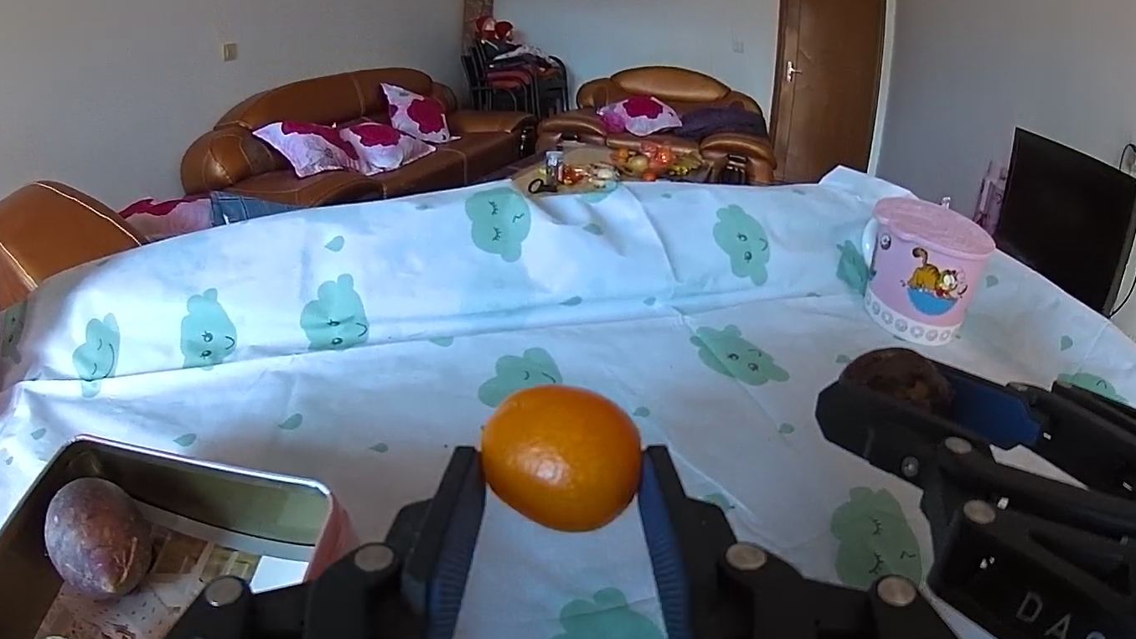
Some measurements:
How broad is the orange @ x=558, y=447 in mm?
=> approx. 36 mm
Depth estimate for the pink tin @ x=926, y=255, please. Measure in mm.
=> approx. 279 mm
How far is the orange @ x=558, y=447 from where the picture was taken in mm?
=> approx. 110 mm
